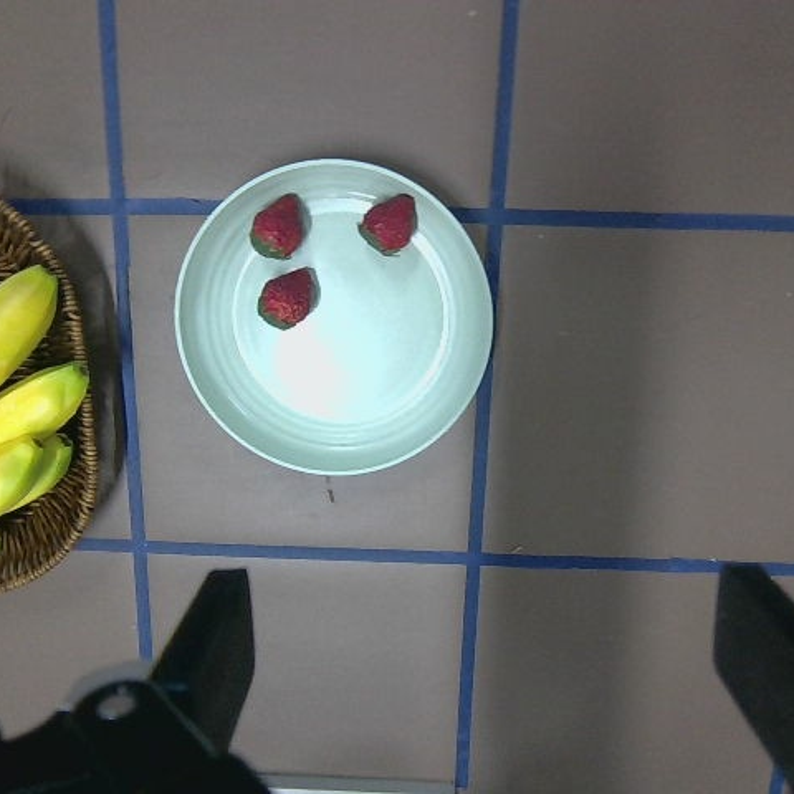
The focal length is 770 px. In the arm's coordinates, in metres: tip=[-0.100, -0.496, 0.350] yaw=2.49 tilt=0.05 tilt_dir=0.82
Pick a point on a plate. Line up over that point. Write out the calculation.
Plate: pixel (366, 381)
Spot straight below the gripper: (459, 322)
Gap right in the picture: about -0.060 m
Gap up in the picture: about -0.038 m
Picture right, in the arm's axes = (cos(yaw), sin(yaw)) = (cos(2.49), sin(2.49)) = (-0.795, 0.606)
Picture up, in the arm's axes = (-sin(yaw), cos(yaw)) = (-0.606, -0.795)
Move = gap right * picture right + gap up * picture up = -0.060 * (-0.795, 0.606) + (-0.038) * (-0.606, -0.795) = (0.071, -0.006) m
Target = tip + move = (-0.100, -0.496) + (0.071, -0.006) = (-0.029, -0.502) m
Distance to move = sqrt(0.071^2 + (-0.006)^2) = 0.071 m
Lined up already (within 0.02 m)? 0.071 >= 0.02, so no
